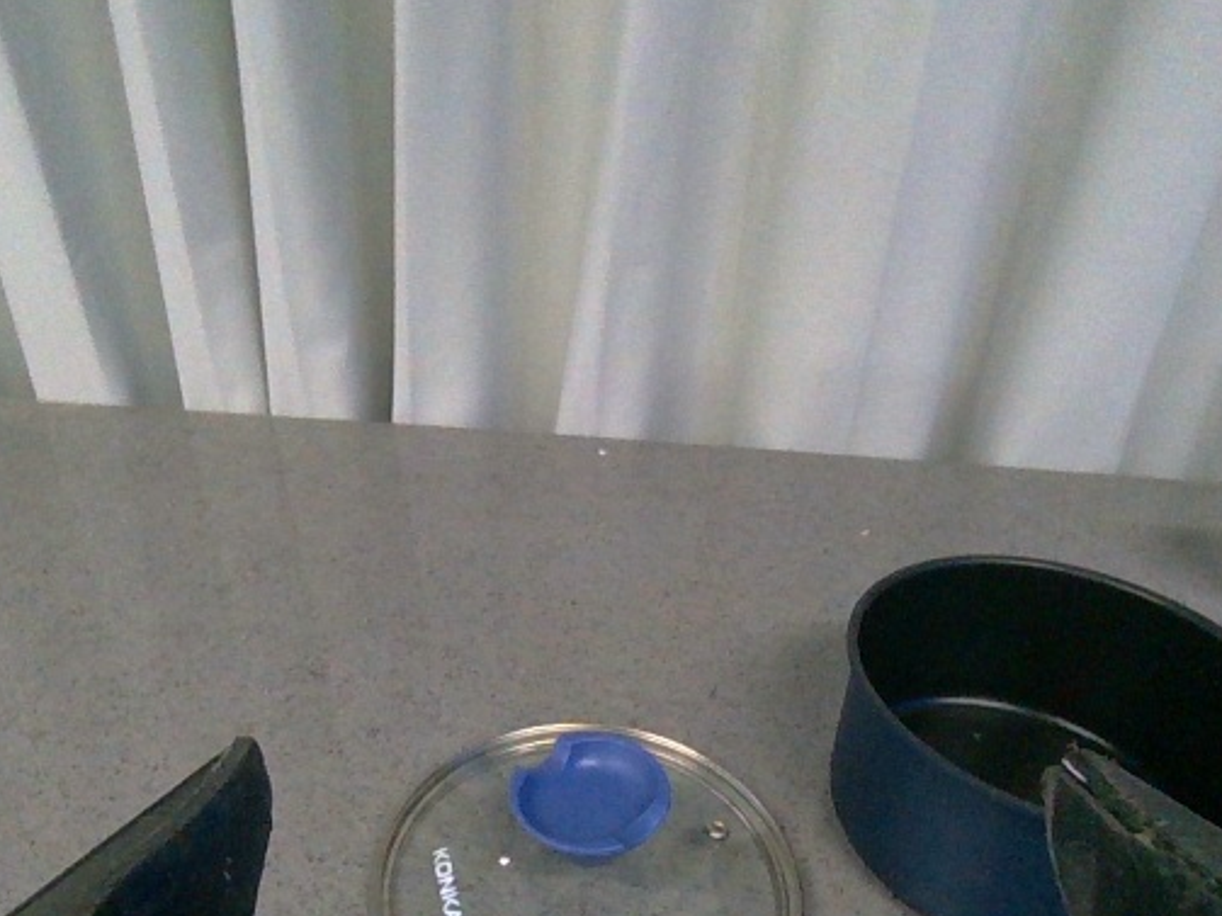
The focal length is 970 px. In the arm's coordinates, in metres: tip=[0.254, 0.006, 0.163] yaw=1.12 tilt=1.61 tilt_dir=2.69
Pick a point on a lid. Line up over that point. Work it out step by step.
Lid: at (586, 912)
Where the gripper would land: below the image
Error right in the image ~ 0.010 m
Error up in the image ~ 0.191 m
Image right, in the arm's axes = (cos(yaw), sin(yaw)) = (cos(1.12), sin(1.12)) = (0.436, 0.900)
Image up, in the arm's axes = (-sin(yaw), cos(yaw)) = (-0.900, 0.436)
Move = error right * image right + error up * image up = 0.010 * (0.436, 0.900) + 0.191 * (-0.900, 0.436) = (-0.168, 0.092) m
Target = tip + move = (0.254, 0.006) + (-0.168, 0.092) = (0.086, 0.098) m
Distance to move = sqrt((-0.168)**2 + 0.092**2) = 0.192 m
Already lined up (within 0.02 m)? 0.192 >= 0.02, so no
